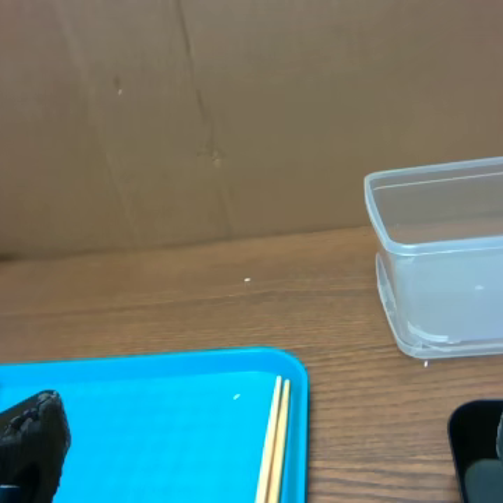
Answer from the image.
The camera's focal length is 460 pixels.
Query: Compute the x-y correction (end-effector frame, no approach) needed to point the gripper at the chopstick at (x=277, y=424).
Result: left 0.4 cm and down 17.7 cm
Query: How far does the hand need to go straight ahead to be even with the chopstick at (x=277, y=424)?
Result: 17.1 cm
